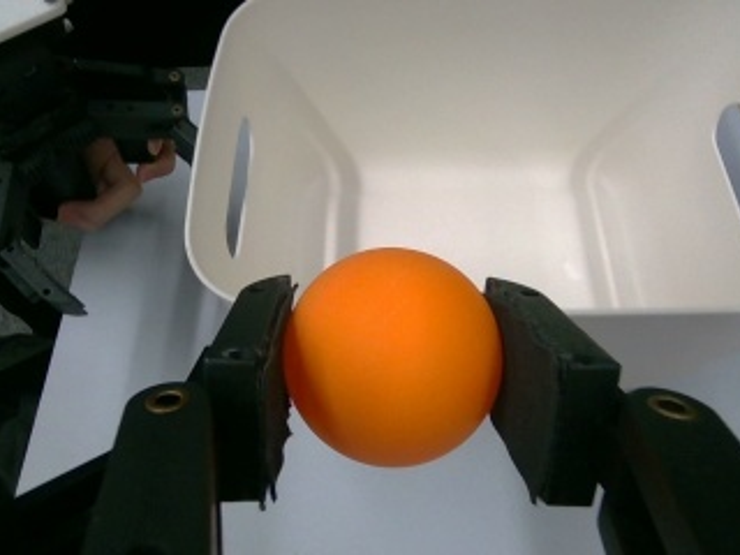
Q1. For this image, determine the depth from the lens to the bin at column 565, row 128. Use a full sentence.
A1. Measured from the camera, the bin at column 565, row 128 is 34.8 cm away.

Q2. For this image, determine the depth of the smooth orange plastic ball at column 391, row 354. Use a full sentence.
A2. Measured from the camera, the smooth orange plastic ball at column 391, row 354 is 8.0 cm away.

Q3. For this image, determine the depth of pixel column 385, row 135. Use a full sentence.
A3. Measured from the camera, pixel column 385, row 135 is 35.3 cm away.

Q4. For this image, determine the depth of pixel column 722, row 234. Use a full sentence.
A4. Measured from the camera, pixel column 722, row 234 is 27.5 cm away.

